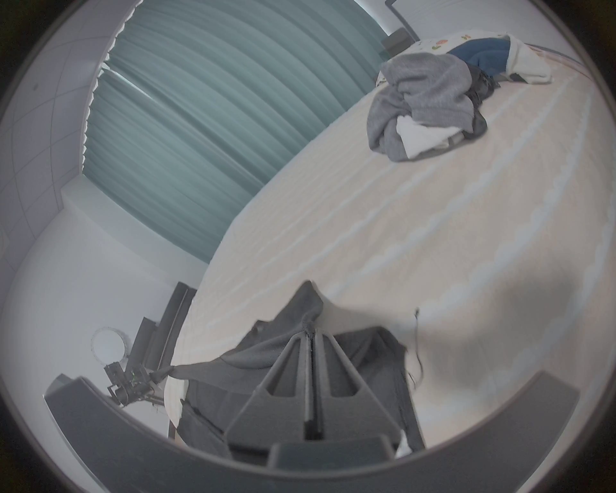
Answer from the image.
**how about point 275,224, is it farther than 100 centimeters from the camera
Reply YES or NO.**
NO.

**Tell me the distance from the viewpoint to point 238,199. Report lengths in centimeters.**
It's 164.3 centimeters away.

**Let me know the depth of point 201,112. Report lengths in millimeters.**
I'd say 1020 millimeters.

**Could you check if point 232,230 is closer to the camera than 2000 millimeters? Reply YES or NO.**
YES.

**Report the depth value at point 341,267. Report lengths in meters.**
It's roughly 0.221 meters from the lens.

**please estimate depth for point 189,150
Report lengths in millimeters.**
About 1229 millimeters from the camera.

